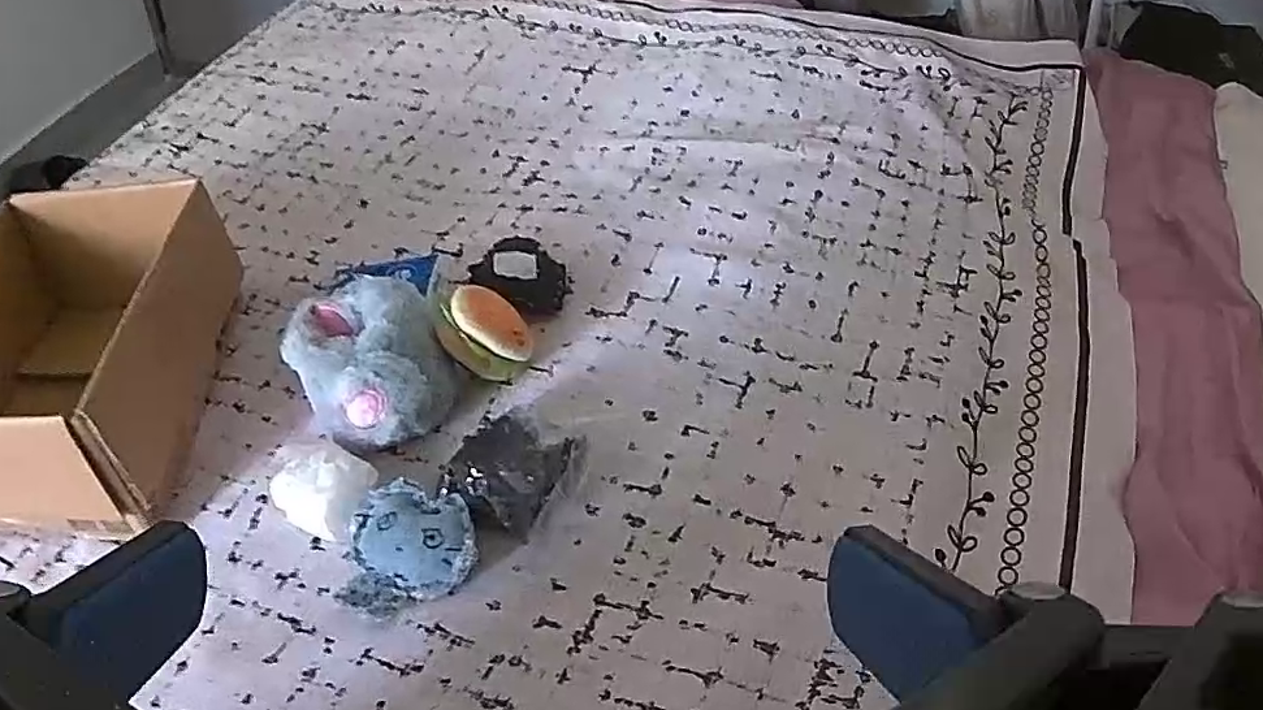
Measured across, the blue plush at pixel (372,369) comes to 7 cm.
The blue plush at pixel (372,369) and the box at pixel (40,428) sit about 16 cm from each other.
